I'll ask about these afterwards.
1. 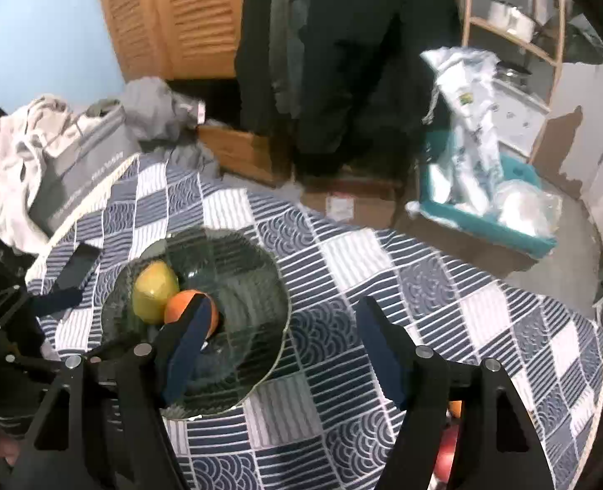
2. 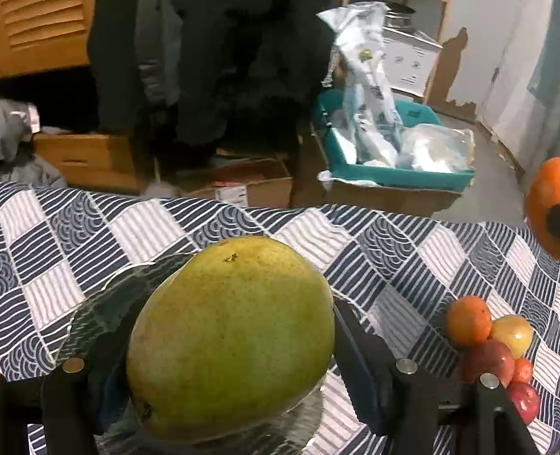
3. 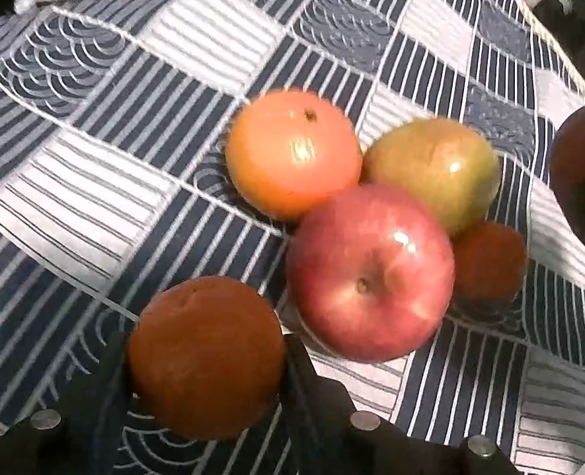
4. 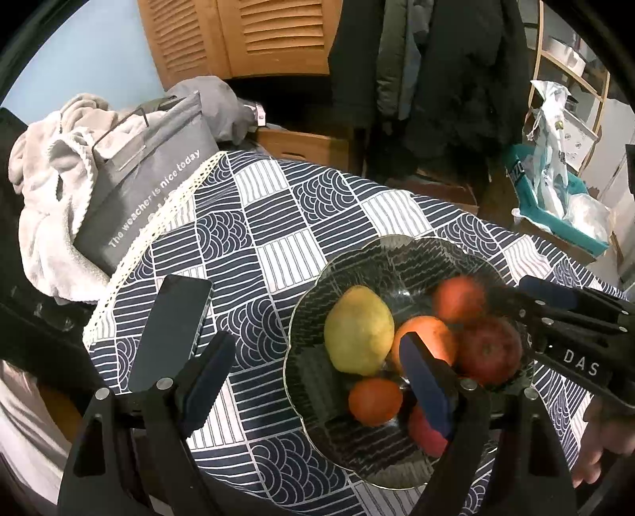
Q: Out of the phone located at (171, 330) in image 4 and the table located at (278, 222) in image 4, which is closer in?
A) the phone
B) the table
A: A) the phone
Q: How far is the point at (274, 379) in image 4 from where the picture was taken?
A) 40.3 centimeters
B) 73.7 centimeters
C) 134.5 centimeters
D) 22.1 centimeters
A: D) 22.1 centimeters
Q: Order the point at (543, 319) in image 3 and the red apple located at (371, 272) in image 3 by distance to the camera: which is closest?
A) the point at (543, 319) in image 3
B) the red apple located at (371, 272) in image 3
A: B) the red apple located at (371, 272) in image 3
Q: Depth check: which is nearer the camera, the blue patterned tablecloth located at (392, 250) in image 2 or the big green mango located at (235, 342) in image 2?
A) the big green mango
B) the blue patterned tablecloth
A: A) the big green mango
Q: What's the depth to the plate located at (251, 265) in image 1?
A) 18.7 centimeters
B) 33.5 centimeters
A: B) 33.5 centimeters
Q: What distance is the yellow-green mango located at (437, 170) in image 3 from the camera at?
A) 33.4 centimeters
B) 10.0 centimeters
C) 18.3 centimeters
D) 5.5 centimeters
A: C) 18.3 centimeters
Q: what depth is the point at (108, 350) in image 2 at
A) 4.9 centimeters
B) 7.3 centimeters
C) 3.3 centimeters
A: B) 7.3 centimeters
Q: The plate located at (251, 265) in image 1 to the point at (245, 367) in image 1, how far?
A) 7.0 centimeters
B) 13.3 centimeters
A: B) 13.3 centimeters
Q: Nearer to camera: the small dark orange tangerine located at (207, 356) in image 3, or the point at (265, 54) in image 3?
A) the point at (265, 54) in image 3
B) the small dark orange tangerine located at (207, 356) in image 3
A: B) the small dark orange tangerine located at (207, 356) in image 3
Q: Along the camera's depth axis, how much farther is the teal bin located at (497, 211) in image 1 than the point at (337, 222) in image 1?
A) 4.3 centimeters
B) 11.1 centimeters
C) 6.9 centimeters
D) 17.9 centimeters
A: C) 6.9 centimeters
